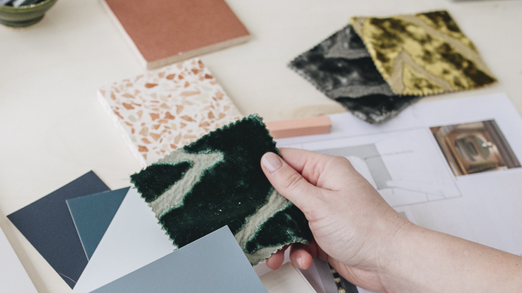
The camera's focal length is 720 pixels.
Can you tell me whether the yellow and black fabric swatch near 423,53 or the surface at 464,280 is closer to the camera?
A: the yellow and black fabric swatch near 423,53
B: the surface at 464,280
B
What depth does the camera see the dark green velvet fabric swatch near 223,191 at?
A: 0.63 metres
B: 0.42 metres
C: 0.29 metres
B
How far off is the surface at 135,58 from whoever took this picture?
A: 0.84 metres
B: 0.52 metres
B
What's the camera depth reading for the terrazzo tile sample near 168,109?
A: 0.16 metres
B: 0.48 metres
C: 0.28 metres
B
From the terrazzo tile sample near 168,109, how far is the yellow and black fabric swatch near 423,53?
A: 0.42 metres
B: 0.20 metres
B
